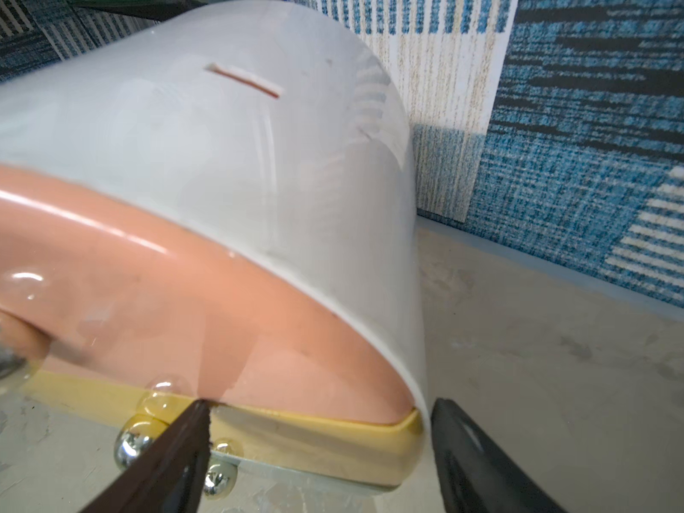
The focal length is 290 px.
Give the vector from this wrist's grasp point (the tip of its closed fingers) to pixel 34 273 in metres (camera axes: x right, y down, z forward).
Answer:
(-0.066, -0.046, -0.033)

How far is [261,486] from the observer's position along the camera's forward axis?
8.78 inches

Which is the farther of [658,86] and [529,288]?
[529,288]

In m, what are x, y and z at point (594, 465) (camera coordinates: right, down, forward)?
(0.176, 0.136, 0.215)

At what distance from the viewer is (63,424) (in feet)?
0.88

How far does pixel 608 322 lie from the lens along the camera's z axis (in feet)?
0.92

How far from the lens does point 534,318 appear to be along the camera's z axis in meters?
0.29

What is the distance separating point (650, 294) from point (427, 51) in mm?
323

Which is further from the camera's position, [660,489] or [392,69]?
[392,69]

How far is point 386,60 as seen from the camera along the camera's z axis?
13.03 inches

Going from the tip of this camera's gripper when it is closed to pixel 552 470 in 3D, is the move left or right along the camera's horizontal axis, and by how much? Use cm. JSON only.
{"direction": "right", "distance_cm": 15.4}

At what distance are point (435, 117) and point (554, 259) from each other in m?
0.21

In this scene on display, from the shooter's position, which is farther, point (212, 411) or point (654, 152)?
point (654, 152)

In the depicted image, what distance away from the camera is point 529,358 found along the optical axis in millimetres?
266

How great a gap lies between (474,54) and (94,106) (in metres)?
0.32

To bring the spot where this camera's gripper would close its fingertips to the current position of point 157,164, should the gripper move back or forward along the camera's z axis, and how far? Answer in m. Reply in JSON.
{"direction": "back", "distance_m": 0.032}

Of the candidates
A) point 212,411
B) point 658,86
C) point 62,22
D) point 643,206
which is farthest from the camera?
point 62,22

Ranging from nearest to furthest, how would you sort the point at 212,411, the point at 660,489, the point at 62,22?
1. the point at 212,411
2. the point at 660,489
3. the point at 62,22

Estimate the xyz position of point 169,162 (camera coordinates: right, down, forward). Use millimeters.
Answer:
(-41, -21, 65)

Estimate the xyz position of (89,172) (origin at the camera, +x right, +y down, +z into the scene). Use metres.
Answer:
(-0.054, -0.016, 0.057)

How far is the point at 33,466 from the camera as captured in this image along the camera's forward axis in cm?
24.7

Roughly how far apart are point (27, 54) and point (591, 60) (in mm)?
765

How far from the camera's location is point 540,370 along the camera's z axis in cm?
25.9

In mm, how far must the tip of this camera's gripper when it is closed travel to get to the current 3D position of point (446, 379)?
199

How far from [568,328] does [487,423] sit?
0.12 meters

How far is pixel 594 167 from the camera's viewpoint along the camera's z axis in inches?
11.04

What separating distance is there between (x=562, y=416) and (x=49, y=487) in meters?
0.43
